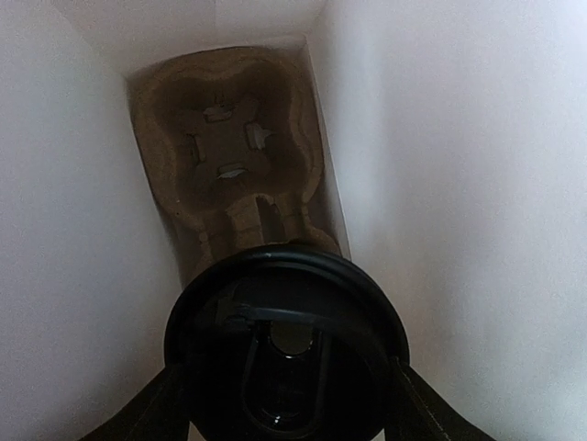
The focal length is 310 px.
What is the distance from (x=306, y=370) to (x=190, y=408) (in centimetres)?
4.2

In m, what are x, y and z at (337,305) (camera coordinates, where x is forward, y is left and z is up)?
(0.085, -0.014, -0.023)

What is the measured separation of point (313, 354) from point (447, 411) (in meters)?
0.042

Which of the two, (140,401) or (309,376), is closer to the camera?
(140,401)

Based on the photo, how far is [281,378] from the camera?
8.9 centimetres

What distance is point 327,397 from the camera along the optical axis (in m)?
0.086

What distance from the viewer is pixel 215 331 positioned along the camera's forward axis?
0.269 feet

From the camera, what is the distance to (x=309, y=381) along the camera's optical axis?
0.088 metres

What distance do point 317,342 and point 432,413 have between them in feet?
0.129

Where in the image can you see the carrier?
(229, 138)

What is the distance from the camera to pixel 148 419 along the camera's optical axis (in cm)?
6.2

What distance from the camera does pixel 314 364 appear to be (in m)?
0.088

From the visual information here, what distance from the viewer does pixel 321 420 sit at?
0.285 feet

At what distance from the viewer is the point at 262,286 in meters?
0.088

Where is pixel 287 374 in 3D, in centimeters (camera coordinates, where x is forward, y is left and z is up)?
(8.8, -0.1, -4.7)

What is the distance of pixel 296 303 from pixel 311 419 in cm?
4.3
